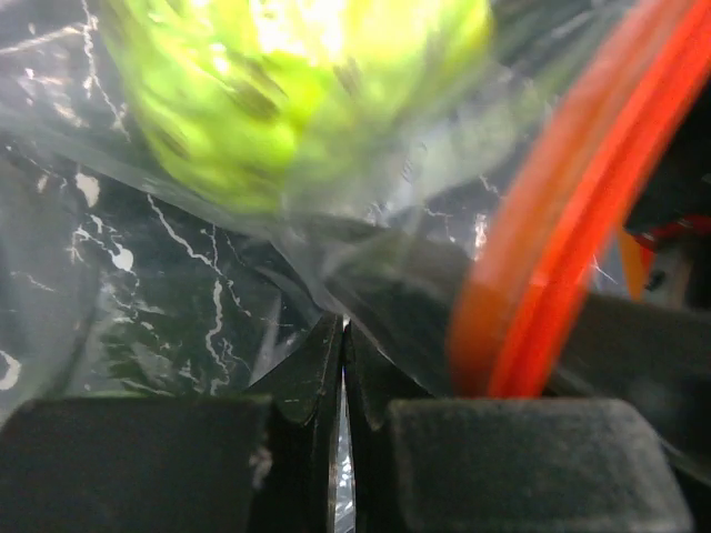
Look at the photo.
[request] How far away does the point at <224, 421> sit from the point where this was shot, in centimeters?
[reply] 3.2 cm.
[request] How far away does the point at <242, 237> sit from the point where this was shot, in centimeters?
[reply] 13.9 cm.
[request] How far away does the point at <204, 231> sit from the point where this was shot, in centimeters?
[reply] 13.5 cm.
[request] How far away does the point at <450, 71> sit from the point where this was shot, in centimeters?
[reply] 14.5 cm.
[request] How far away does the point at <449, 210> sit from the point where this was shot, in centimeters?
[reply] 15.8 cm.
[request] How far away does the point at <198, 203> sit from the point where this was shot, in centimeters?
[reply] 13.2 cm.
